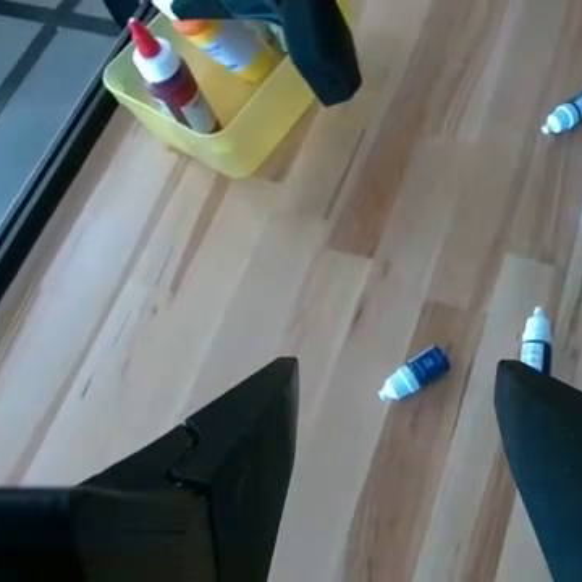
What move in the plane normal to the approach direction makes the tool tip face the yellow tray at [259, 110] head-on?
left by 8.4 cm, then up by 5.2 cm

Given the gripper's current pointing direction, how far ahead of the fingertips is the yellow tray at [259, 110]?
31.6 cm

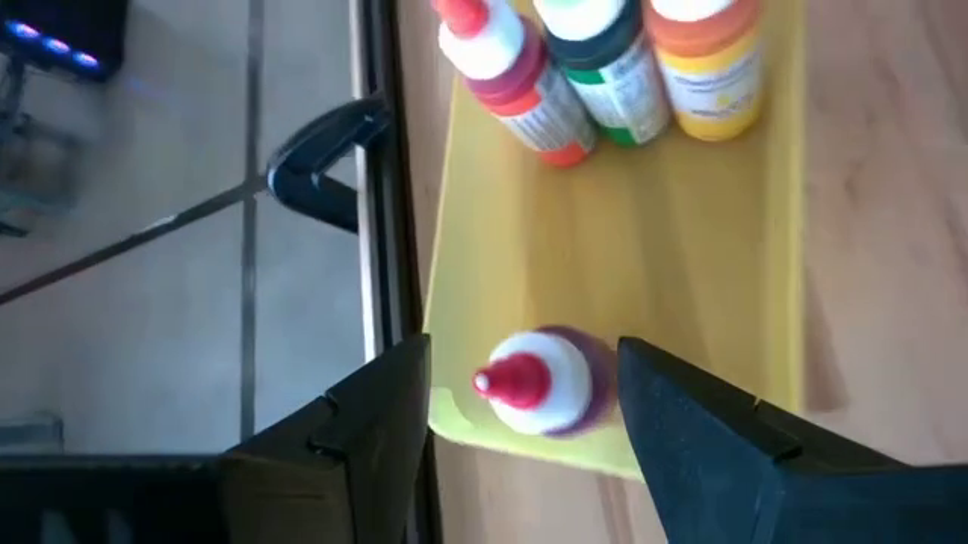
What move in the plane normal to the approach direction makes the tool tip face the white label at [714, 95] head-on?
right by 7.3 cm, then up by 5.7 cm

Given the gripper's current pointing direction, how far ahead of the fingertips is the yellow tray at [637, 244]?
11.8 cm

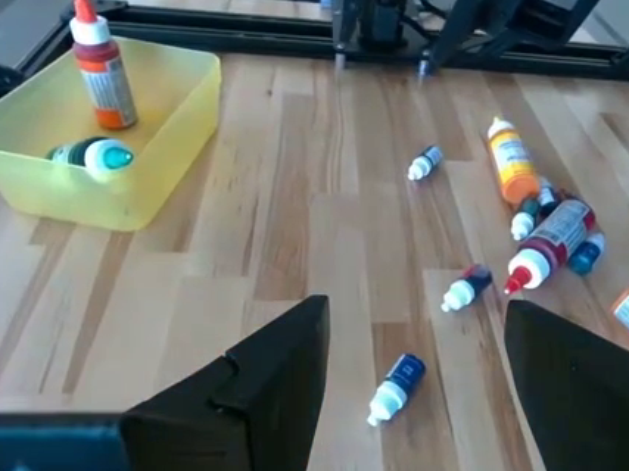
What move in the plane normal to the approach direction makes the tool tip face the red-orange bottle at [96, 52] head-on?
left by 24.8 cm, then up by 6.8 cm

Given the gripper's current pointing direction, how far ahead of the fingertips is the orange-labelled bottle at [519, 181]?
33.2 cm

